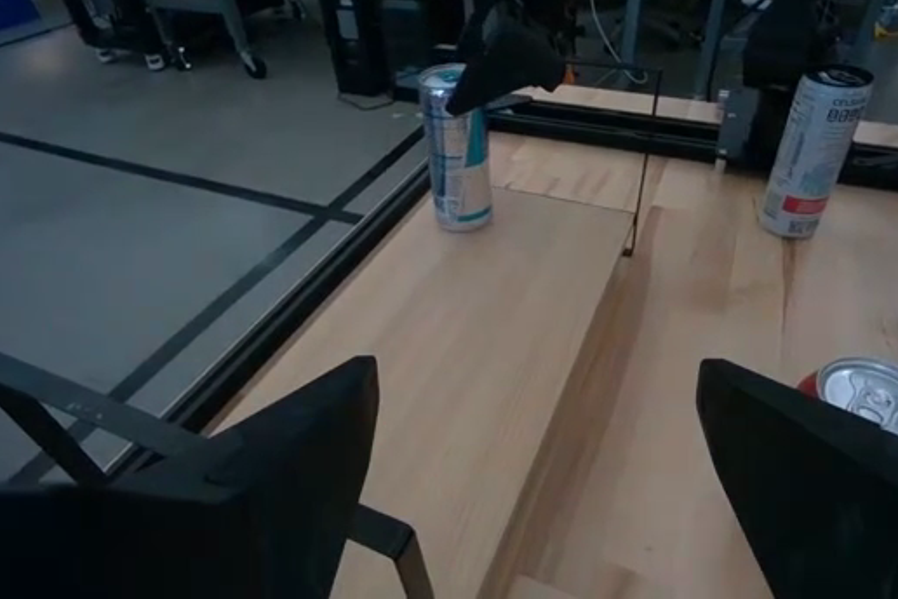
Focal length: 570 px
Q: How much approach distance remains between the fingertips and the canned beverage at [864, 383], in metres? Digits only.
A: 0.14
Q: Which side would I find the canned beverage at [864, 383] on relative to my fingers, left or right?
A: right
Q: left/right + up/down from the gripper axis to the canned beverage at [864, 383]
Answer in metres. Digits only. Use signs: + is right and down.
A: [0.17, 0.08]
